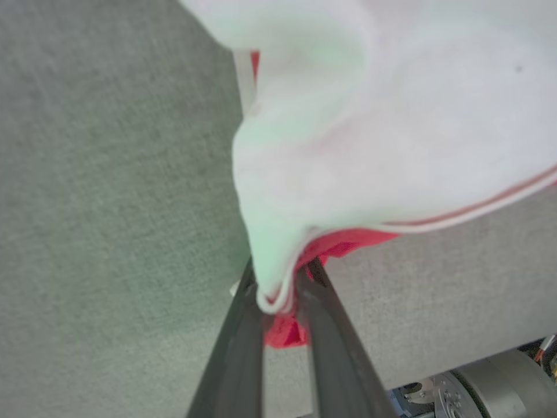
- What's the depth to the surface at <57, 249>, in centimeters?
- 9.9 centimeters
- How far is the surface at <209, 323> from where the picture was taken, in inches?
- 4.8 inches
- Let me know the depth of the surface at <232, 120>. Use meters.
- 0.085 meters
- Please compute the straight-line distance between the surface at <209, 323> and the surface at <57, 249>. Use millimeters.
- 63 millimeters
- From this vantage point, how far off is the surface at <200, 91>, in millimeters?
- 80 millimeters
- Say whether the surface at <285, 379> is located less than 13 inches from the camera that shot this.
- Yes
